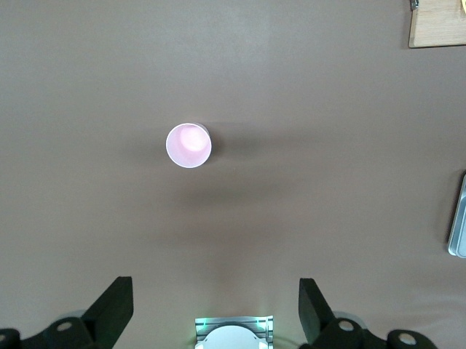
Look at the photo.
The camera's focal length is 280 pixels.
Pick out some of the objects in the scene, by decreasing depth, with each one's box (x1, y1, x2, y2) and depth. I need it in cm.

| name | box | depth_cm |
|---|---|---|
| white cup | [166, 123, 212, 168] | 54.2 |
| wooden clipboard | [409, 0, 466, 48] | 48.6 |

